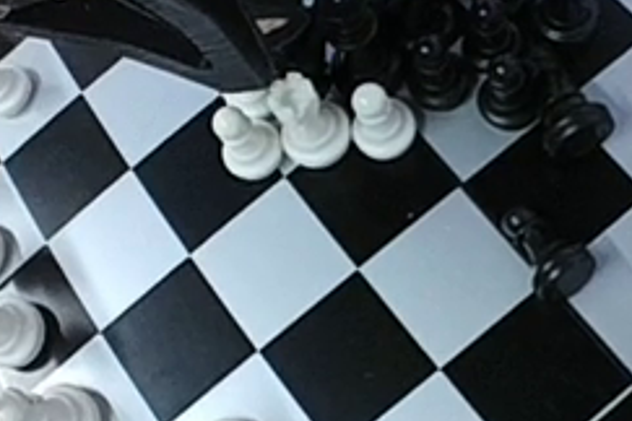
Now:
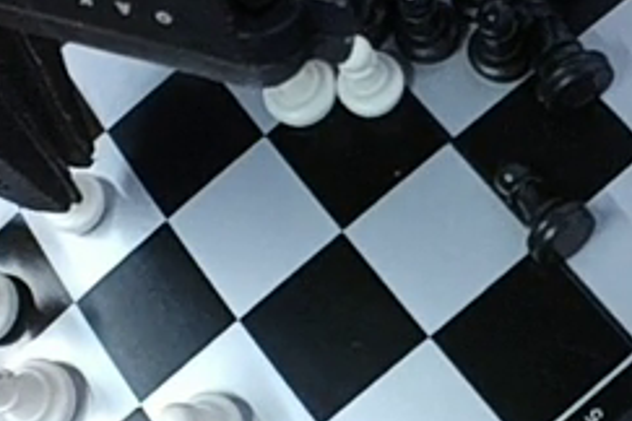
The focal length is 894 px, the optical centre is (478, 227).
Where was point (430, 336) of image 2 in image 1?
[440, 368]
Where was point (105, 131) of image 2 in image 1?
[130, 169]
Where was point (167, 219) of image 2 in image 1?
[190, 255]
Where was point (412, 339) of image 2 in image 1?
[423, 371]
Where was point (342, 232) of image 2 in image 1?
[357, 270]
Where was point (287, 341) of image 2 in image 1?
[304, 371]
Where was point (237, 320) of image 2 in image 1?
[257, 351]
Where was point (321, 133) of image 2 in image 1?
[337, 175]
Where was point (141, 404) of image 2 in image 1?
out of view
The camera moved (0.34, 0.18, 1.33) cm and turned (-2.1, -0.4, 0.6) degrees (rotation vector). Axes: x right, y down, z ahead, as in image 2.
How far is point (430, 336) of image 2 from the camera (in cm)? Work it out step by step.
Match in image 1: (440, 368)
Lens distortion: small
With the camera's turn undone = (440, 368) rotated by (2.1, 0.4, -0.6) degrees = (448, 335)
Parallax in x = 448 - 430 = 18 px
Pixels from centre = 448 - 478 = -30 px
Depth = (focal length * move right - pixels from centre * move ahead) / parallax = (894 * 0.34 - (-30) * 1.33) / 18 = (303.96 - (-39.9)) / 18 = 343.86 / 18 = 19.1 cm
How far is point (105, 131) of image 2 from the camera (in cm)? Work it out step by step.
Match in image 1: (130, 169)
Lens distortion: too large to triangulate
Depth: about 21.5 cm
